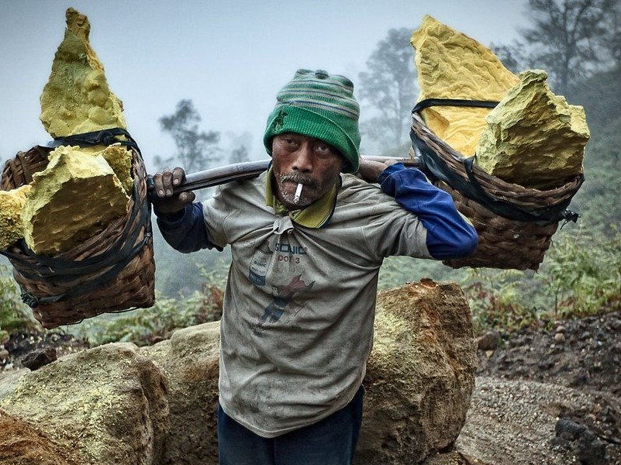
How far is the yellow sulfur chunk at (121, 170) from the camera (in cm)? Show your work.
Endpoints: (102, 149), (131, 193)
Actual span ≈ 14.7 cm
Span in pixels = √((131 − 102)² + (193 − 149)²) = 53 px
Focal length ≈ 730 px
Distance from the camera = focal length × actual span ÷ span in pixels = 730 × 14.7 ÷ 53 = 202.5 cm
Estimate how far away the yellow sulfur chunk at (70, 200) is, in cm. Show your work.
Endpoints: (25, 240), (119, 179)
Actual span ≈ 28.5 cm
Span in pixels = √((119 − 25)² + (240 − 179)²) = 112 px
Distance from the camera = focal length × actual span ÷ span in pixels = 730 × 28.5 ÷ 112 = 185.8 cm
